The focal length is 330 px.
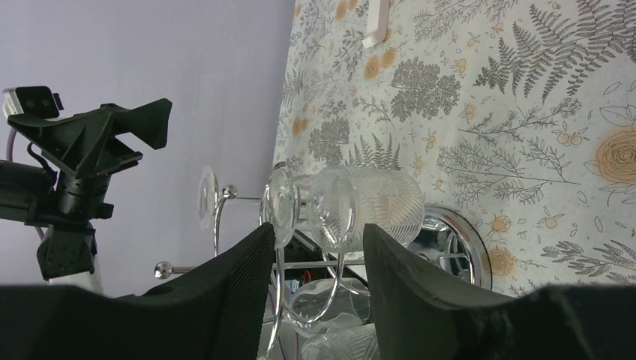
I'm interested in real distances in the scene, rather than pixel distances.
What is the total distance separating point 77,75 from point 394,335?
852 mm

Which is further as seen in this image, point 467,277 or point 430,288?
point 467,277

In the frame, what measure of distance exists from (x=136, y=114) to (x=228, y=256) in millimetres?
416

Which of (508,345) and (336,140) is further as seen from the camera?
(336,140)

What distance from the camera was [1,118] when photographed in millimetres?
655

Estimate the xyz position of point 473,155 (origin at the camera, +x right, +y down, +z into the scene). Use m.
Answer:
(0.173, -0.032, 0.367)

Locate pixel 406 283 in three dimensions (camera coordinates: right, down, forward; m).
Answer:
(0.020, 0.023, 0.076)

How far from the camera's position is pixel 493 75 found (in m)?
0.352

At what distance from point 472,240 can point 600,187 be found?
12.5 centimetres

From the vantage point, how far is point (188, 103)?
0.797 m

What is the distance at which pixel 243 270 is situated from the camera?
0.088 m

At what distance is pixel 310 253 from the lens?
1.779 feet

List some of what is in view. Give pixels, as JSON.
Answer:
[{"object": "wine glass", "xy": [367, 207]}]

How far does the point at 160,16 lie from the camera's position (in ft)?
2.412

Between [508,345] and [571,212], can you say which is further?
[571,212]

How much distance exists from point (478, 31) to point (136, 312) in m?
0.433

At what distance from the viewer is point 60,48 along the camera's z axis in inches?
26.13

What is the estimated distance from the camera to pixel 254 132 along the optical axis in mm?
890
